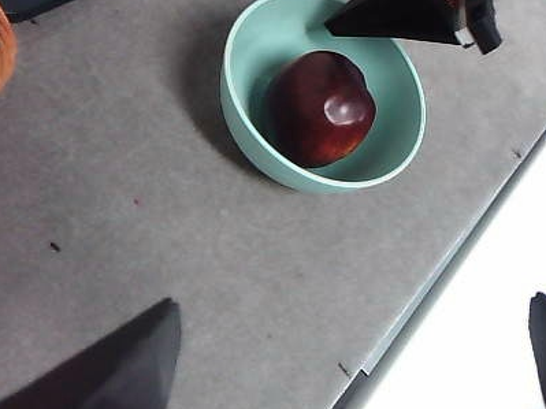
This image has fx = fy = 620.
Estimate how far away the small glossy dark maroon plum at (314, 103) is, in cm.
34.5
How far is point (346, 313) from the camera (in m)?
0.36
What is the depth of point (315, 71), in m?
0.34
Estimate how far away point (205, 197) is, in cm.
34.3
